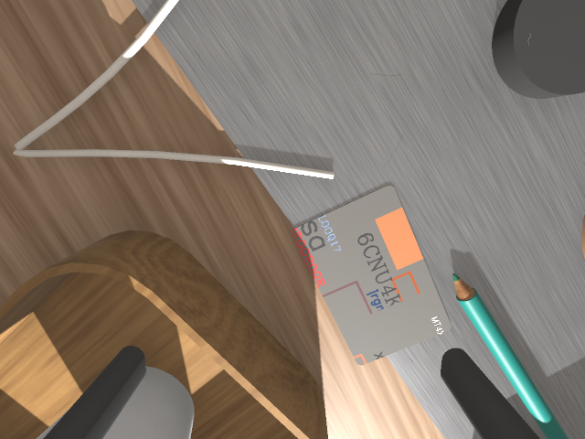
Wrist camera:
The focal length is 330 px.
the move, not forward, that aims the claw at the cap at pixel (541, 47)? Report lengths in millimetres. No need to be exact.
right by 96mm, then up by 105mm
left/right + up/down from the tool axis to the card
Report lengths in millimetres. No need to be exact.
right by 41mm, then up by 4mm
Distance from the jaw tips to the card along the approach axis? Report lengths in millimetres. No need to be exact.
65mm
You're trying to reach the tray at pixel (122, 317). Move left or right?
left
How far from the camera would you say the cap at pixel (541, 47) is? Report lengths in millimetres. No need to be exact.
128mm
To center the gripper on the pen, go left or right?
right
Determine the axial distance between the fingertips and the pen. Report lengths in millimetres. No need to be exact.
58mm
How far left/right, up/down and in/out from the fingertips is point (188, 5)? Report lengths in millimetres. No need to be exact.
left by 44mm, then up by 126mm, then forward by 61mm
